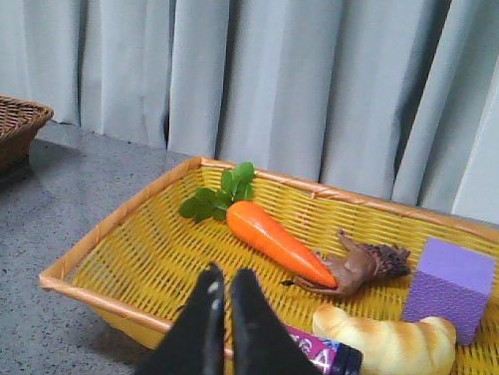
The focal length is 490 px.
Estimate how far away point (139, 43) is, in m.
0.709
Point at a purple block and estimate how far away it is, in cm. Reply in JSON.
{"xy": [452, 281], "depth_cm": 40.8}
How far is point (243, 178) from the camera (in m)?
0.571
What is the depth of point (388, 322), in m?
0.387
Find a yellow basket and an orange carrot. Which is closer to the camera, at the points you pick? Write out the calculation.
Yellow basket: at (135, 268), depth ≈ 45.1 cm
Orange carrot: at (251, 223), depth ≈ 51.5 cm
Depths: 45.1 < 51.5
Closer to the camera: yellow basket
